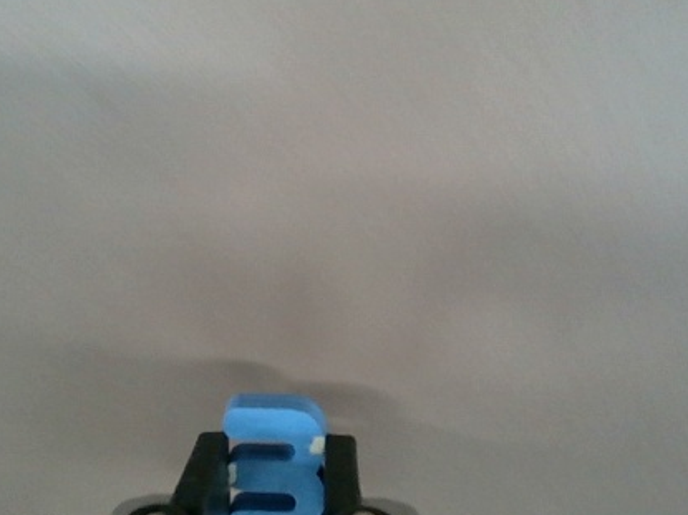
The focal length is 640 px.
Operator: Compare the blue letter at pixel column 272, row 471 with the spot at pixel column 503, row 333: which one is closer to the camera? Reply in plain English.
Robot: Looking at the blue letter at pixel column 272, row 471 and the spot at pixel column 503, row 333, the camera sits closer to the blue letter at pixel column 272, row 471.
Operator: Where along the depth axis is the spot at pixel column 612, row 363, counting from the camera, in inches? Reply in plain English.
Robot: Along the camera's viewing axis, the spot at pixel column 612, row 363 is 6.8 inches out.
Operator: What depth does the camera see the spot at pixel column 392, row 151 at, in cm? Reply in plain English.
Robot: The range from the camera to the spot at pixel column 392, row 151 is 16.3 centimeters.
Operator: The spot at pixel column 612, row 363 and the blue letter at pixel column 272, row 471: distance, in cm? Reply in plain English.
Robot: The distance of the spot at pixel column 612, row 363 from the blue letter at pixel column 272, row 471 is about 9.3 centimeters.
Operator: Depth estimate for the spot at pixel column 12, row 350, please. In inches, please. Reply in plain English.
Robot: The spot at pixel column 12, row 350 has a depth from the camera of 7.0 inches.
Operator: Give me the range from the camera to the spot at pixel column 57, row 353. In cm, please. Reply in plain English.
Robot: The estimated depth of the spot at pixel column 57, row 353 from the camera is 17.9 centimeters.
